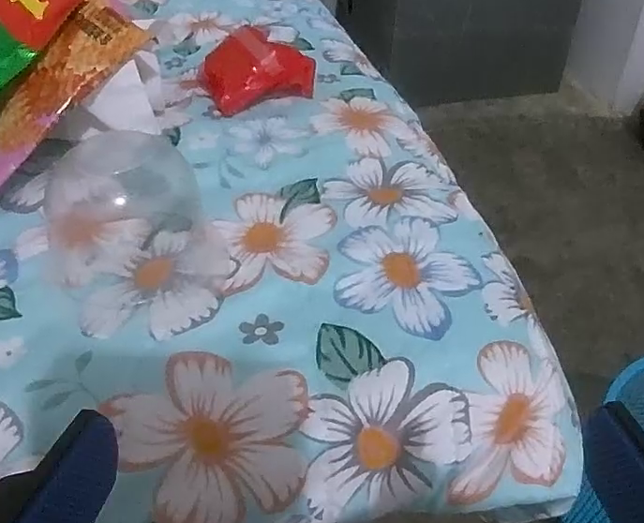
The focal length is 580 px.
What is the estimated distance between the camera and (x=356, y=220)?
0.862 ft

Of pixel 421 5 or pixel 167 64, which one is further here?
pixel 421 5

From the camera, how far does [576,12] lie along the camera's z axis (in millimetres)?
1267

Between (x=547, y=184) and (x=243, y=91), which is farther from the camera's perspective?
(x=547, y=184)

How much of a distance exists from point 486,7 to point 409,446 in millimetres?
1230

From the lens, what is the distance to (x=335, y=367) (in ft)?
0.661

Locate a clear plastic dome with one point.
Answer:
(122,208)

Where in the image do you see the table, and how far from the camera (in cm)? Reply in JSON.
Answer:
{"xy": [258, 384], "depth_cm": 19.4}

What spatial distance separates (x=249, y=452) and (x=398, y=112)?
23.5 centimetres

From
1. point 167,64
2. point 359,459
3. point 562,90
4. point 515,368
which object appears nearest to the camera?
point 359,459

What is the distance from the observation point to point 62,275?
223 millimetres

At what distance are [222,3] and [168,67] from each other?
12.5cm

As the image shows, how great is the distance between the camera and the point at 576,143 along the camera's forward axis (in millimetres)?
1259

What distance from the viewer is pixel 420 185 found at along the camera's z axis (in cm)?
28.7

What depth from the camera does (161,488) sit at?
0.168m

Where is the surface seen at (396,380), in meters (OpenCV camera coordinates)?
(0.026, 0.042, 0.200)

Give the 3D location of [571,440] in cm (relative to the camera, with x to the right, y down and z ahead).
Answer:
(9.7, 7.0, 20.2)

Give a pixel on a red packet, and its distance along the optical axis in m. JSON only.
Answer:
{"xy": [258, 72], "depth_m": 0.317}

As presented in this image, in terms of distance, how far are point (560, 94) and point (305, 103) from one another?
4.411 ft

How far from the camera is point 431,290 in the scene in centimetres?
23.4
